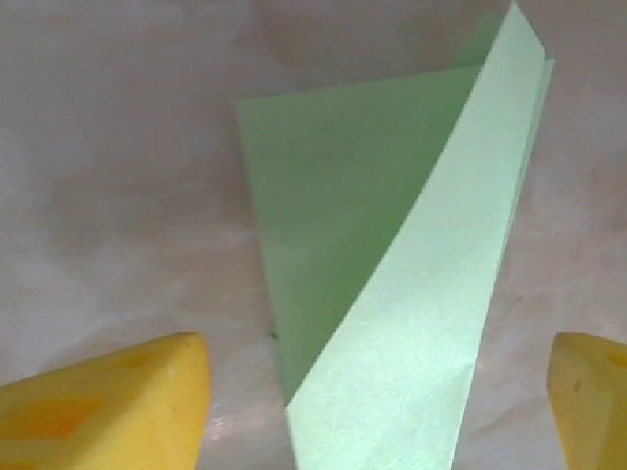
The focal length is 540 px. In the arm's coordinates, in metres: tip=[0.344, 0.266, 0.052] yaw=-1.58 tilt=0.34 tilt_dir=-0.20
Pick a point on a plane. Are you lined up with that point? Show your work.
Plane: pixel (350, 193)
Going straight down, the gripper lands at: (369, 285)
Gap right in the picture ≈ -0.004 m
Gap up in the picture ≈ 0.022 m
Picture right, in the arm's axes = (cos(yaw), sin(yaw)) = (cos(-1.58), sin(-1.58)) = (-0.009, -1.000)
Picture up, in the arm's axes = (-sin(yaw), cos(yaw)) = (1.000, -0.009)
Move = gap right × picture right + gap up × picture up = -0.004 × (-0.009, -1.000) + 0.022 × (1.000, -0.009) = (0.022, 0.004) m
Goal = tip + move = (0.344, 0.266) + (0.022, 0.004) = (0.366, 0.270) m
Length of the move = √(0.022² + 0.004²) = 0.022 m
Lined up (within 0.02 m)? 0.022 ≥ 0.02, so no
